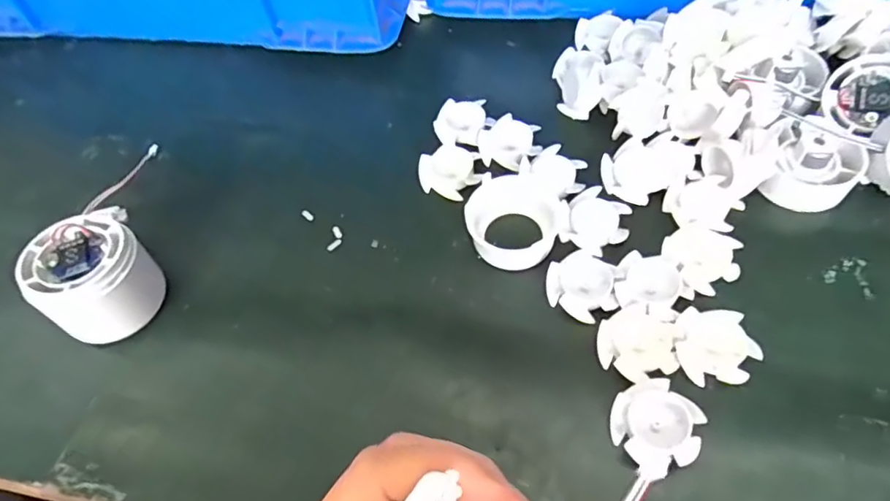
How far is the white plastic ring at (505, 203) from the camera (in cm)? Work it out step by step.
Endpoints: (464, 218), (567, 218)
True size ≈ 6.2 cm
Size in pixels = 567 - 464 = 103 px
Focal length ≈ 560 px
Depth = focal length · true size / size in pixels = 560 · 6.2 / 103 = 33.7 cm
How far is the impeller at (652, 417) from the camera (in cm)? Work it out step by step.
Endpoints: (609, 421), (707, 421)
True size ≈ 4.7 cm
Size in pixels = 707 - 609 = 98 px
Depth = focal length · true size / size in pixels = 560 · 4.7 / 98 = 26.9 cm
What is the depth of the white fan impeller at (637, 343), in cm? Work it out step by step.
Endpoints: (596, 343), (673, 343)
True size ≈ 4.0 cm
Size in pixels = 673 - 596 = 77 px
Depth = focal length · true size / size in pixels = 560 · 4.0 / 77 = 29.1 cm
